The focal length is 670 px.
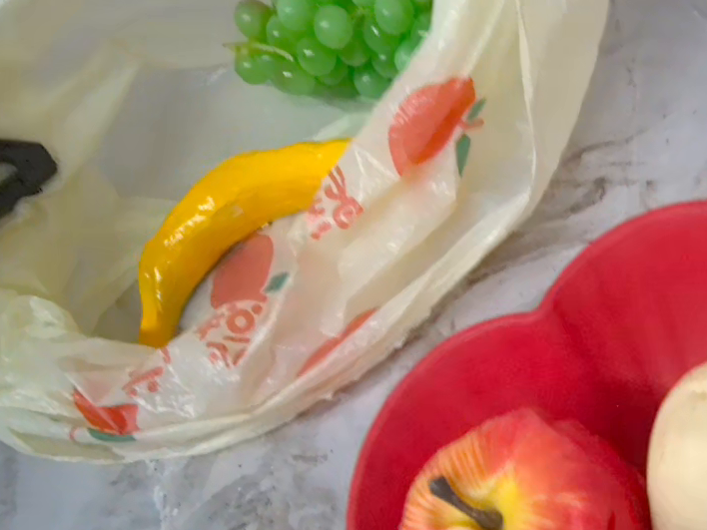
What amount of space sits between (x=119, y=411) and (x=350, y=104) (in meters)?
0.195

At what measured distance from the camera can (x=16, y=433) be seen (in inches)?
14.02

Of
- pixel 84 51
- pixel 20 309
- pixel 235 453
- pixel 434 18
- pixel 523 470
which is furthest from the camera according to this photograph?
pixel 84 51

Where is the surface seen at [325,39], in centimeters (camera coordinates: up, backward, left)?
(10.2, -36.5, 0.8)

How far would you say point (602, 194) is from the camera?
0.904ft

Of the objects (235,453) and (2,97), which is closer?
(235,453)

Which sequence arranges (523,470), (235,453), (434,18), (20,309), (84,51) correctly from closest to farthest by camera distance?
1. (523,470)
2. (434,18)
3. (235,453)
4. (20,309)
5. (84,51)

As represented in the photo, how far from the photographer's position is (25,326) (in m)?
0.361

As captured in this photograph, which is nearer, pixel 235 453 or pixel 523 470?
pixel 523 470

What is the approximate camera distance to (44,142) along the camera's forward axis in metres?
0.406

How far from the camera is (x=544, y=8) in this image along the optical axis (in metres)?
0.254

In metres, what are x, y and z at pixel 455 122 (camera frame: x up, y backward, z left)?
(0.050, -0.263, -0.040)

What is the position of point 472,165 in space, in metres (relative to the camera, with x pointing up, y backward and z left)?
(0.037, -0.275, -0.049)

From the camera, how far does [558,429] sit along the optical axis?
0.522 feet

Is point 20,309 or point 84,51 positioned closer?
point 20,309

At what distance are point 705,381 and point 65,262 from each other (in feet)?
1.099

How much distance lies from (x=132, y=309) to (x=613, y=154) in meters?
0.267

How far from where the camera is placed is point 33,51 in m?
0.381

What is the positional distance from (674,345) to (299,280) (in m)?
0.145

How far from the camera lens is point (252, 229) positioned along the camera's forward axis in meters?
0.388

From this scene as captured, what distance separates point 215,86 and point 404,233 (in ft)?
0.882

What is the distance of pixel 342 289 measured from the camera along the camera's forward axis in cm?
27.8
